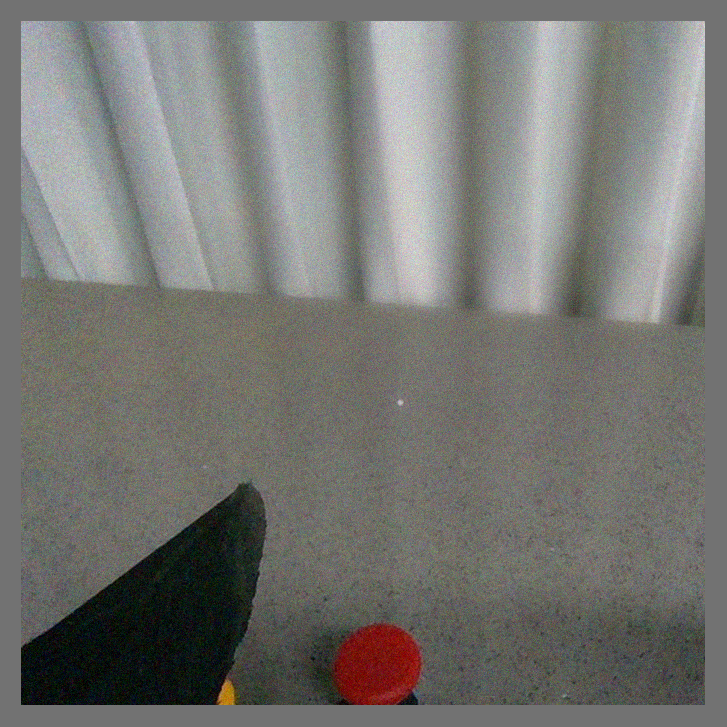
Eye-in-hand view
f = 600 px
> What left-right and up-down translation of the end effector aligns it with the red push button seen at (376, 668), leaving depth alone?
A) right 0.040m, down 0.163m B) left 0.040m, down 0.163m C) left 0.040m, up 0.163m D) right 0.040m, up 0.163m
B
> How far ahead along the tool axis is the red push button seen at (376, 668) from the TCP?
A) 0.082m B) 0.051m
A
